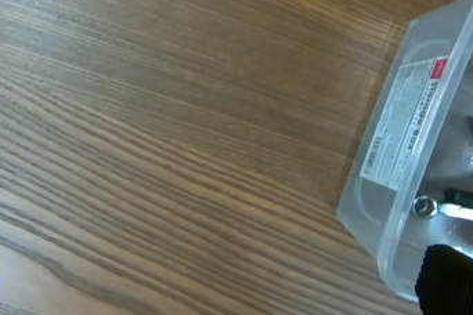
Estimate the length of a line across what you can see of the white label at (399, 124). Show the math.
Physical size: about 7.7 cm
Edges: (378, 182), (424, 61)
Apparent size = sqrt((424 - 378)^2 + (182 - 61)^2) = 129 px
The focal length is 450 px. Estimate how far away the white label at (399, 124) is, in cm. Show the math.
Distance from the camera = focal length * physical size / apparent size = 450 * 7.7 / 129 = 26.9 cm
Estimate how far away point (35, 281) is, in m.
0.314
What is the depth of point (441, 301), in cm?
8.7
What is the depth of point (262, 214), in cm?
32.5
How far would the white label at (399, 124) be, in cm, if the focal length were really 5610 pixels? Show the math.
Distance from the camera = focal length * physical size / apparent size = 5610 * 7.7 / 129 = 334.9 cm
